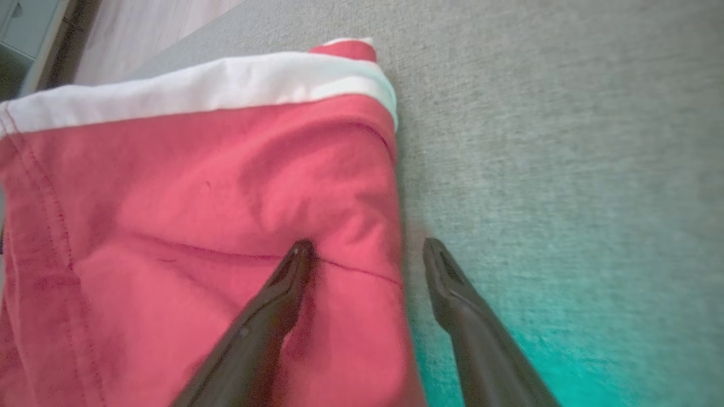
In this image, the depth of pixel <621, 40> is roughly 8.0 centimetres.
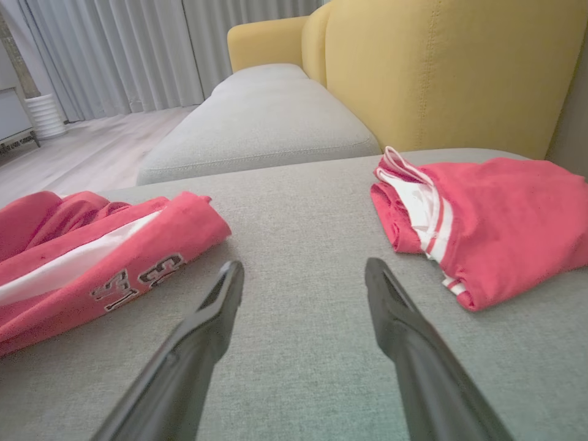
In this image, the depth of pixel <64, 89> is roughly 341.6 centimetres.
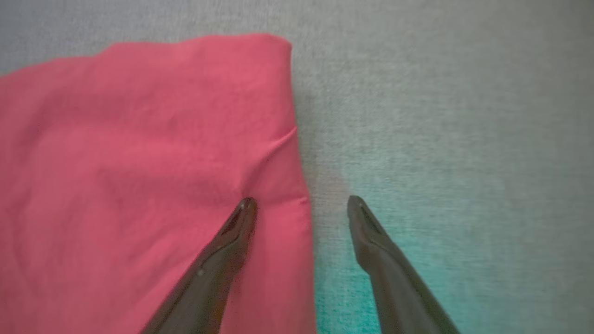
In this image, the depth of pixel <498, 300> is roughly 9.5 centimetres.
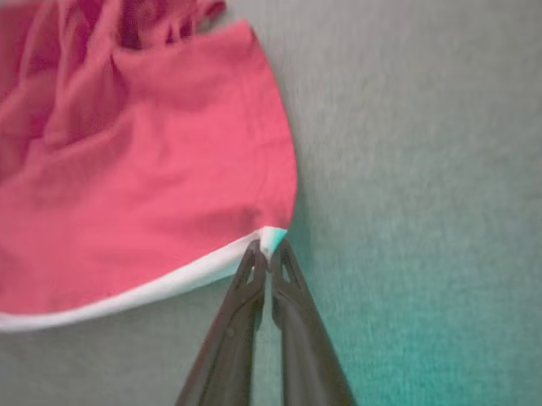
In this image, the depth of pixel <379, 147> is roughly 12.5 centimetres.
